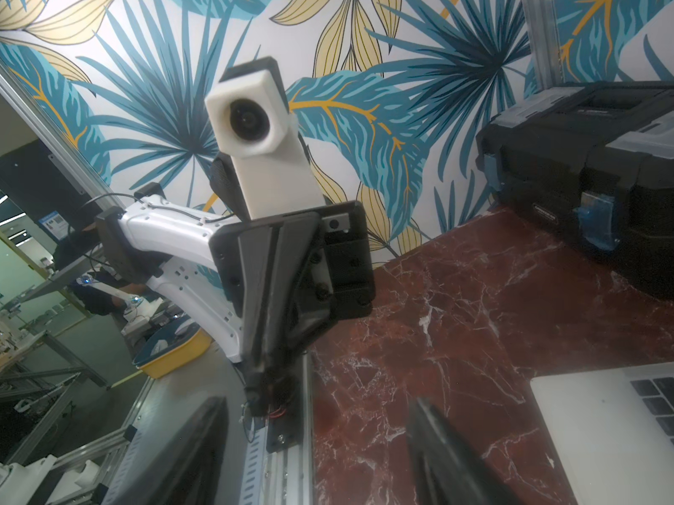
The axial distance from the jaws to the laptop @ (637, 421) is 129 mm.
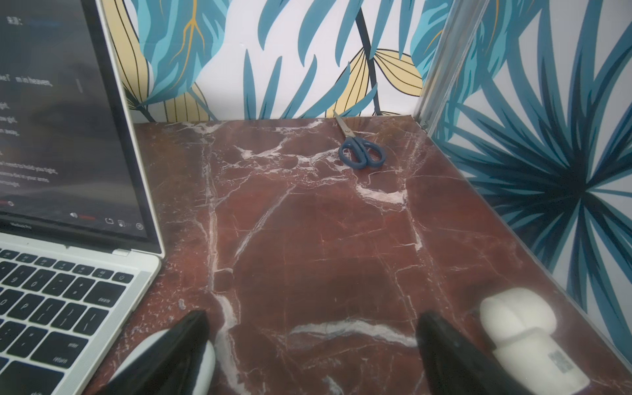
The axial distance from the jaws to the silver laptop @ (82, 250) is 99 mm.
